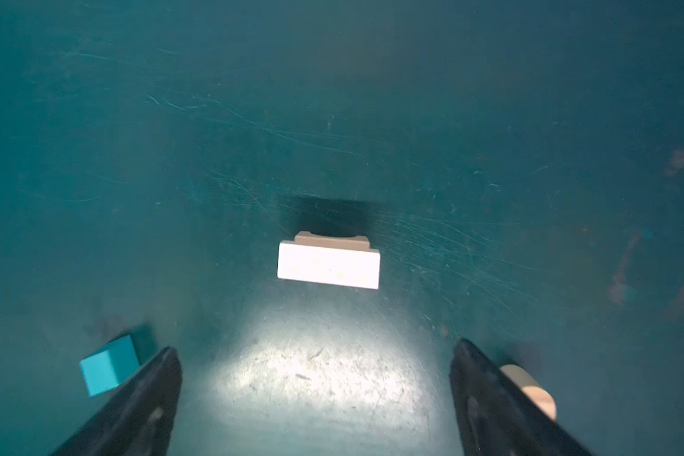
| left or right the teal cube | left |
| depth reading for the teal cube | 26 centimetres |
